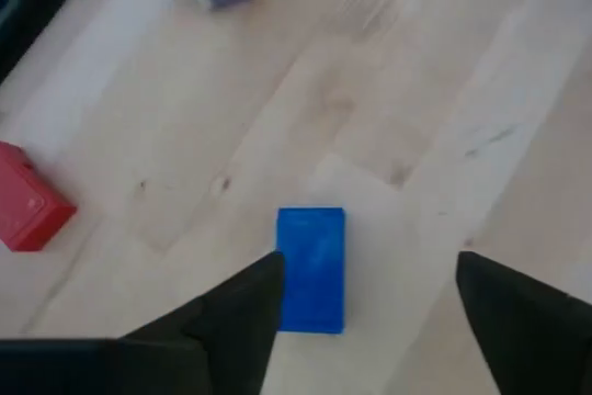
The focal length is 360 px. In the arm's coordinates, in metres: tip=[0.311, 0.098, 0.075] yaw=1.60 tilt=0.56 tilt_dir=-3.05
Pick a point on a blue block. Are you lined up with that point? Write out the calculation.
Blue block: at (309, 269)
Spot straight below the gripper: (362, 268)
Error right in the image ≈ -0.026 m
Error up in the image ≈ 0.000 m
Image right, in the arm's axes = (cos(yaw), sin(yaw)) = (cos(1.60), sin(1.60)) = (-0.029, 1.000)
Image up, in the arm's axes = (-sin(yaw), cos(yaw)) = (-1.000, -0.029)
Move = error right × image right + error up × image up = -0.026 × (-0.029, 1.000) + 0.000 × (-1.000, -0.029) = (0.001, -0.026) m
Goal = tip + move = (0.311, 0.098) + (0.001, -0.026) = (0.312, 0.072) m
Length of the move = √(0.001² + (-0.026)²) = 0.026 m
Lined up (within 0.02 m)? 0.026 ≥ 0.02, so no
